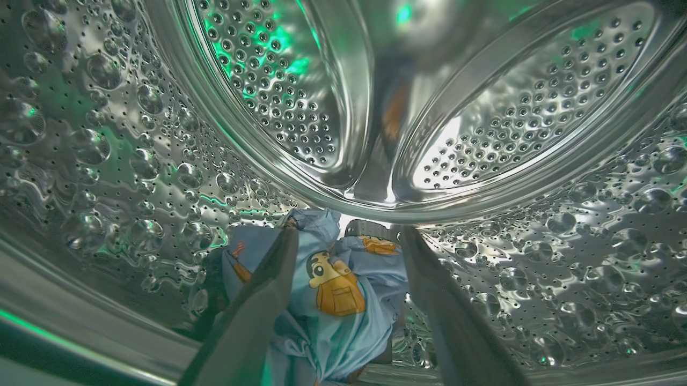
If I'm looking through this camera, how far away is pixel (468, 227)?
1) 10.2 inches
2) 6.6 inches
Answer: 1
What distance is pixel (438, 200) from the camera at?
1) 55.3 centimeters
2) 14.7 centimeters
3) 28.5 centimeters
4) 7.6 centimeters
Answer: 3
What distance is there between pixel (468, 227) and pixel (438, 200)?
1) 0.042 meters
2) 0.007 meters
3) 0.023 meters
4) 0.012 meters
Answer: 1
